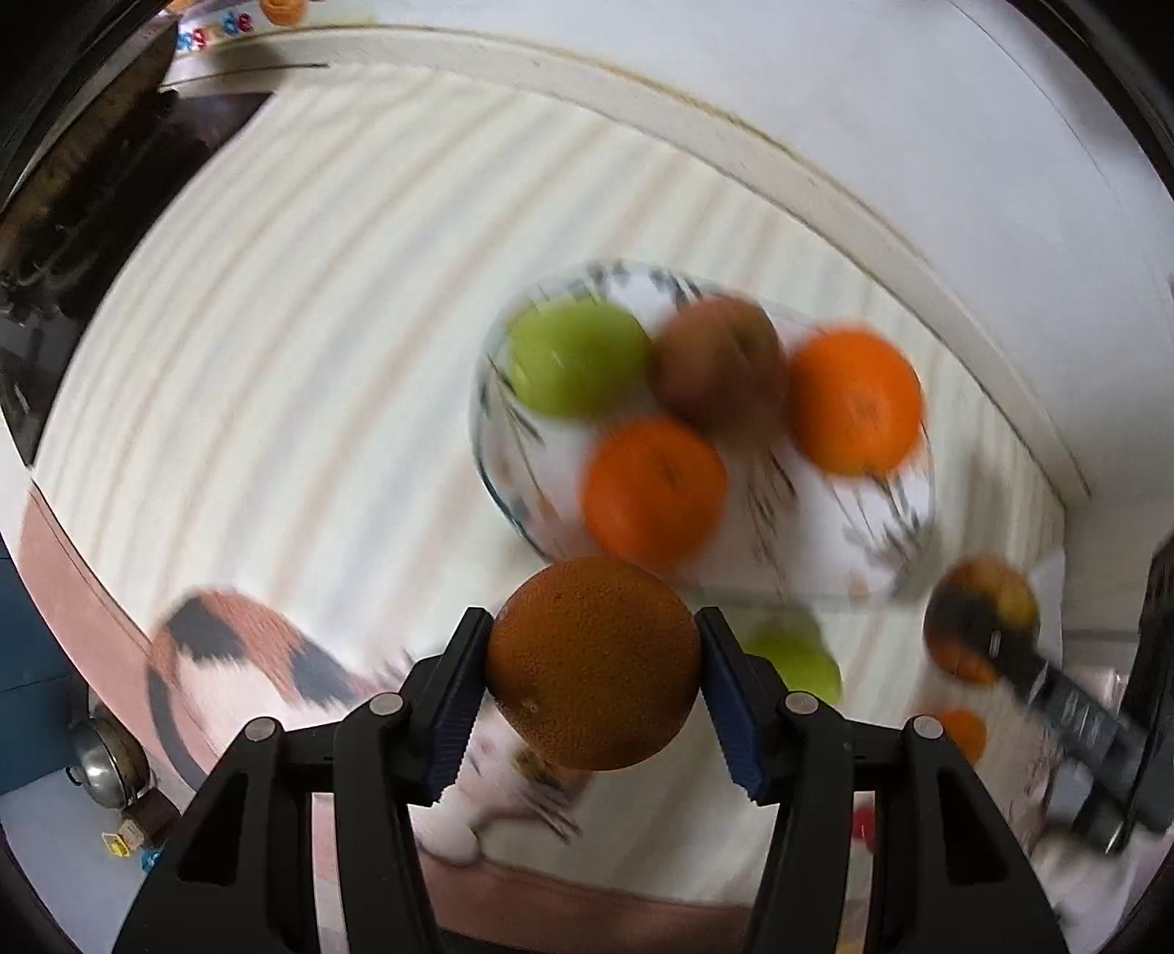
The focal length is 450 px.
Q: To reach the floral oval plate @ column 800, row 531, does the green apple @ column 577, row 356 need to go left or right, judging by the image?
A: Right.
Q: Up or down in the image: which way must the green apple move to reach the floral oval plate @ column 800, row 531?
A: Down.
Q: In the wrist camera image, does the small orange @ column 853, row 405 need to be moved right or left to be at the green apple?
A: Left.
Q: If the gripper fingers can only open to 34 mm, is the green apple narrow enough to fit between them?
A: No.
